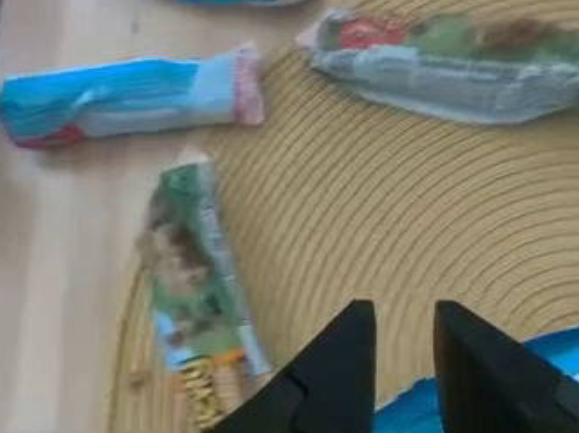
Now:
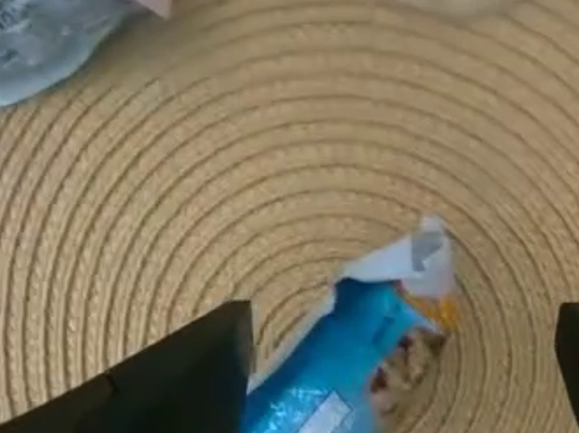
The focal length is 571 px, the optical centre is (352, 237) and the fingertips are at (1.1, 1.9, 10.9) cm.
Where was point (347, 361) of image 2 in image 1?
out of view
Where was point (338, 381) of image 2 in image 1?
out of view
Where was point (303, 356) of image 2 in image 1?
out of view
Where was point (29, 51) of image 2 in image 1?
[502, 101]
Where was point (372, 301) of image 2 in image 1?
out of view
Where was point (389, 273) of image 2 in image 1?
out of view
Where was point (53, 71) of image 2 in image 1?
[504, 117]
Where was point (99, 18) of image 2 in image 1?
[555, 101]
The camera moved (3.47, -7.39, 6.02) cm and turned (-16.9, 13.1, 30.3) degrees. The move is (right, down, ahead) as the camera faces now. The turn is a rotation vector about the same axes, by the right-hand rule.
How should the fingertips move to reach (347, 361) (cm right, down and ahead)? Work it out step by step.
In image 1: out of view, so can't triangulate
Depth by eye ≈ 10.3 cm
Right of the camera = (x - centre x) · depth / focal length = (347 - 352) · 10.3 / 571 = -0.1 cm
Down from the camera = (y - centre y) · depth / focal length = (361 - 237) · 10.3 / 571 = 2.2 cm
From the fingertips = (right, down, depth) - fingertips = (-0.1, 2.2, 10.3) - (1.1, 1.9, 10.9) = (-1.2, 0.3, -0.6) cm
Between the fingers? yes
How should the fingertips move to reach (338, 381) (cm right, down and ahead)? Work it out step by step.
In image 1: out of view, so can't triangulate
Depth by eye ≈ 10.4 cm
Right of the camera = (x - centre x) · depth / focal length = (338 - 352) · 10.4 / 571 = -0.3 cm
Down from the camera = (y - centre y) · depth / focal length = (381 - 237) · 10.4 / 571 = 2.6 cm
From the fingertips = (right, down, depth) - fingertips = (-0.3, 2.6, 10.4) - (1.1, 1.9, 10.9) = (-1.4, 0.7, -0.5) cm
Between the fingers? yes
